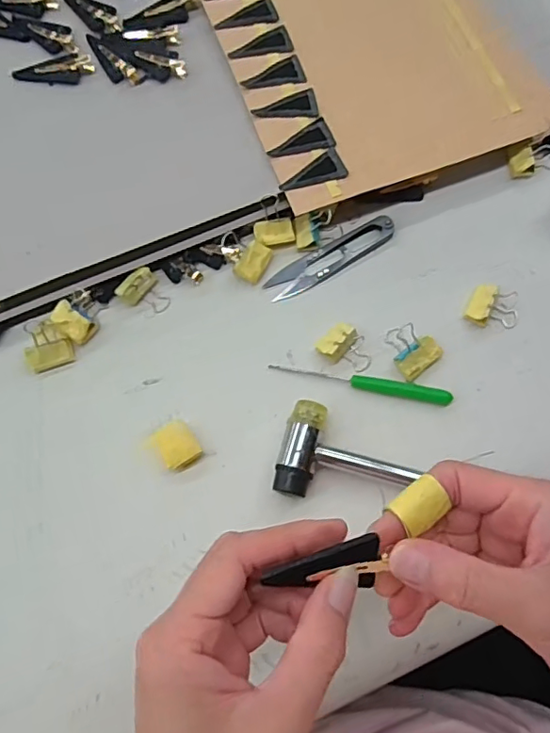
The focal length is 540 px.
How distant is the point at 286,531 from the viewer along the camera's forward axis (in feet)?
0.733

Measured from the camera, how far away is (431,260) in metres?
0.387

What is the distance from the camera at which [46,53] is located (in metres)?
0.434

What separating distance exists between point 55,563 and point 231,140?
1.027 ft

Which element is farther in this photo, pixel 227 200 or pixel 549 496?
pixel 227 200

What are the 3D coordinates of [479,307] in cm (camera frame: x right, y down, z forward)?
(13.9, -4.0, 36.2)

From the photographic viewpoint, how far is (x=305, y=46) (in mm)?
412

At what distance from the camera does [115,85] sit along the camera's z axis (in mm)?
426

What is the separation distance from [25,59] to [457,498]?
447 millimetres

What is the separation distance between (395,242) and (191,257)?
148mm

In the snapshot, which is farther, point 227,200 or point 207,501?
point 227,200

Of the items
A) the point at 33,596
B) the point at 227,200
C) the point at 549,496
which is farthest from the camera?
the point at 227,200

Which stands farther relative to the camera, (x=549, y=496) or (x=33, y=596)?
(x=33, y=596)

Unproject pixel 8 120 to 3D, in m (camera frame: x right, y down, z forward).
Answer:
(-0.198, -0.184, 0.423)

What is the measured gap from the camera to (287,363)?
373mm

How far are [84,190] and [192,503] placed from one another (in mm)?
246

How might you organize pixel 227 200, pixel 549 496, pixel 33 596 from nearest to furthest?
pixel 549 496
pixel 33 596
pixel 227 200

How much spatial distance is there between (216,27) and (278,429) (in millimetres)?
309

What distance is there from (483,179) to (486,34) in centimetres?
11.7

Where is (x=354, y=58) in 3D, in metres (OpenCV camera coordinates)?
(0.061, -0.233, 0.412)

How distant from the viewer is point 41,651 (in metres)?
0.338

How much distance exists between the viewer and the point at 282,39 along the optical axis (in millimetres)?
416

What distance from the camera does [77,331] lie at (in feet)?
1.259
